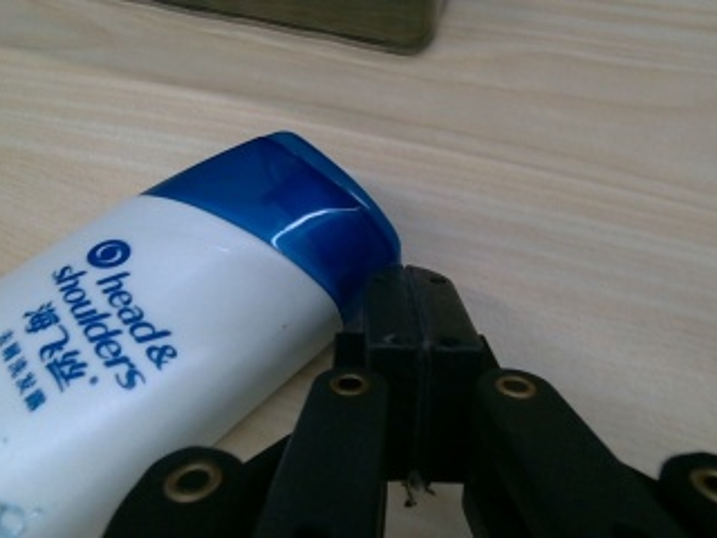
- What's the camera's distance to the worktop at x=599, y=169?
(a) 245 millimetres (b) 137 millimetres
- (b) 137 millimetres
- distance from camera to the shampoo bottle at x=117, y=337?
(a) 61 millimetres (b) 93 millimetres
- (b) 93 millimetres
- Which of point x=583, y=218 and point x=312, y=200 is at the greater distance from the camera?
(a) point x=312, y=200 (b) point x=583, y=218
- (b) point x=583, y=218
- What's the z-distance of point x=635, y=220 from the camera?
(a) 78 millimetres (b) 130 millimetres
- (b) 130 millimetres
